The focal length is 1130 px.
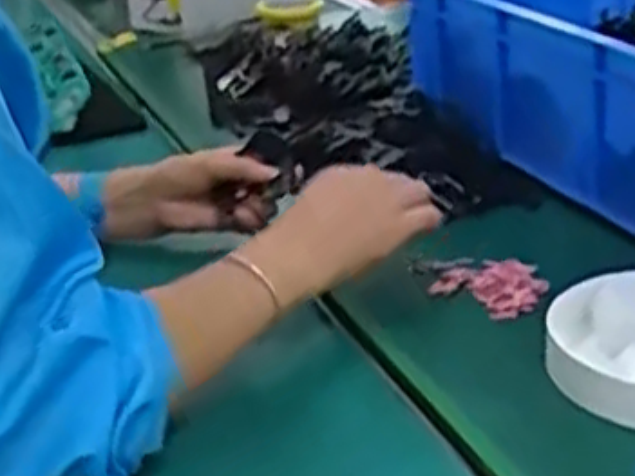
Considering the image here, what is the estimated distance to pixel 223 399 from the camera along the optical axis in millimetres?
734

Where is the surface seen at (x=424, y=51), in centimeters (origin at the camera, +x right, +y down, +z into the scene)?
(10.0, -17.5, 106.0)

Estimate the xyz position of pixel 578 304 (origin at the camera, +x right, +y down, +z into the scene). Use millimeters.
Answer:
(169, 43, 738)

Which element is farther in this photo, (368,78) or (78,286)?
(368,78)

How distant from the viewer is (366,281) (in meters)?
0.82

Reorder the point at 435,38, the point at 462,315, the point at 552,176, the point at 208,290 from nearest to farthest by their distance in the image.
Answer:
the point at 208,290
the point at 462,315
the point at 552,176
the point at 435,38

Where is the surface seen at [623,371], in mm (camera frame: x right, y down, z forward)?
(181, 79, 676)

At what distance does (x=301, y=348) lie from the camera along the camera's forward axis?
0.78 meters

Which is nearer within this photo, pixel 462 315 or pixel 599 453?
pixel 599 453

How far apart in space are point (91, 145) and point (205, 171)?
12.18 inches

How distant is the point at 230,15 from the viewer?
144.2 cm

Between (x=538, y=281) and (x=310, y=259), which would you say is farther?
(x=538, y=281)

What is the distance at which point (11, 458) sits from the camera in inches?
23.37

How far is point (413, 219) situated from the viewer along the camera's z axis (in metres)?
0.78

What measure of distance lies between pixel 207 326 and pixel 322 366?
9.5 centimetres

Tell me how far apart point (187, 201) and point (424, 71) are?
28.8 cm

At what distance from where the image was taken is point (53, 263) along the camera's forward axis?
23.98 inches

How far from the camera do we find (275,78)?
112.6 centimetres

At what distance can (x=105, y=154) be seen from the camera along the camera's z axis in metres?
1.17

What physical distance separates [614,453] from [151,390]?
0.838ft

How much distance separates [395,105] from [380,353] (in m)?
0.34

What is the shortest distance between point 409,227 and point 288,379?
0.13m

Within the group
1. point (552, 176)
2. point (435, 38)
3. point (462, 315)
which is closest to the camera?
point (462, 315)
